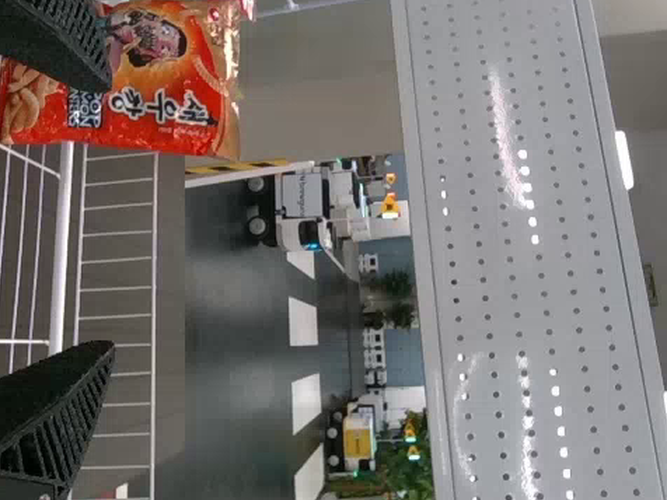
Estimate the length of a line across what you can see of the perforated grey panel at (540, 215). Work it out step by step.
Real size ≈ 19.2 cm
Opposite edges: (411, 227), (629, 207)
Size in the image = √((629 - 411)² + (227 - 207)²) = 219 px
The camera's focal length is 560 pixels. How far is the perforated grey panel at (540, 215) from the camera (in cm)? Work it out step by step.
Depth = focal length × real size / size in the image = 560 × 19.2 / 219 = 49.1 cm
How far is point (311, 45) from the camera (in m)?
1.700
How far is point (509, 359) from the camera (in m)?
0.466
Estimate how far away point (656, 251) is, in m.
2.299
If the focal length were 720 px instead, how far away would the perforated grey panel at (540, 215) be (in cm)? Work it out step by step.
Depth = focal length × real size / size in the image = 720 × 19.2 / 219 = 63.1 cm
